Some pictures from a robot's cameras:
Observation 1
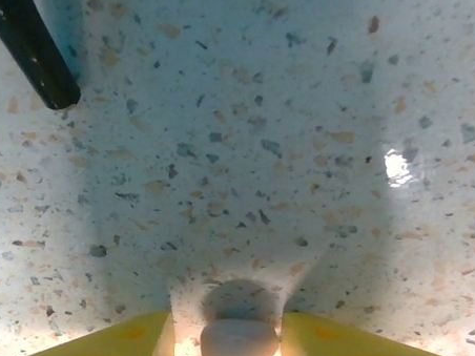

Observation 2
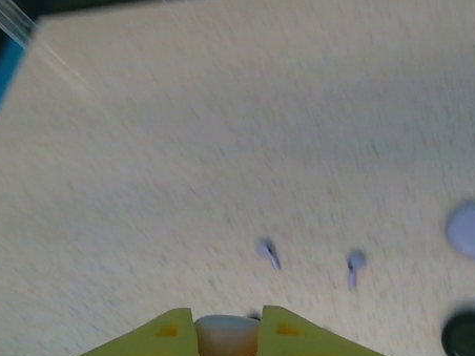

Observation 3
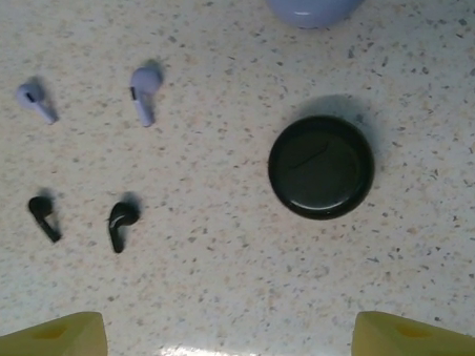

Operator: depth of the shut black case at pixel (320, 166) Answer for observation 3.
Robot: 18.8 cm.
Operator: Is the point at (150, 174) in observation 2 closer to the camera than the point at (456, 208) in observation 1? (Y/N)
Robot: N.
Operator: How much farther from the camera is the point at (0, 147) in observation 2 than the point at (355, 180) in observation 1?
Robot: 56.0 cm.
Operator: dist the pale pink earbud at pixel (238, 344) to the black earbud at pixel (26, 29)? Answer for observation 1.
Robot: 6.8 cm.
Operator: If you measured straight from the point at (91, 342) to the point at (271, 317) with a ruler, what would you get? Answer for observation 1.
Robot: 3.8 cm.
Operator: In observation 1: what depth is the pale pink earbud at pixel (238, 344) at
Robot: 8.4 cm.
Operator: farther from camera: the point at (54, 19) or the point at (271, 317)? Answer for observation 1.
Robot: The point at (271, 317).
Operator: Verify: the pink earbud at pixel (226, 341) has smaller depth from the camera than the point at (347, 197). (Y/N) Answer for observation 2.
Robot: Y.
